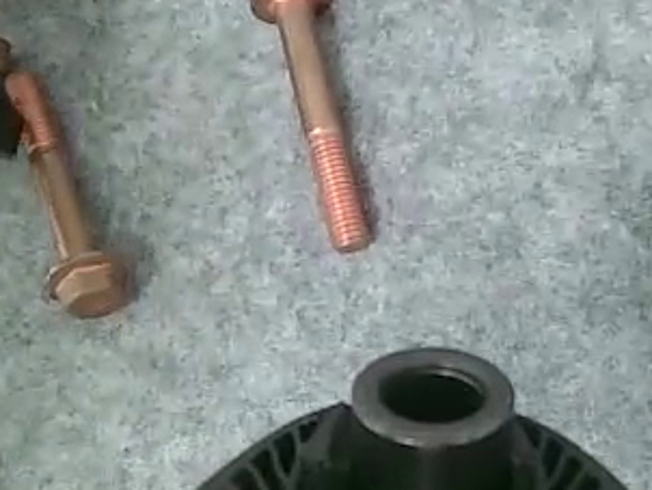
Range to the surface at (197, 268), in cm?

roughly 25.5 cm

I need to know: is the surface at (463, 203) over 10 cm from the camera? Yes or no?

yes

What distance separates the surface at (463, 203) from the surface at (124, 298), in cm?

roughly 8.8 cm

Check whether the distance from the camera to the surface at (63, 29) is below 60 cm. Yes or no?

yes

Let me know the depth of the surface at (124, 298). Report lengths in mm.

roughly 255 mm

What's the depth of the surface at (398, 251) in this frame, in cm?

roughly 23.5 cm

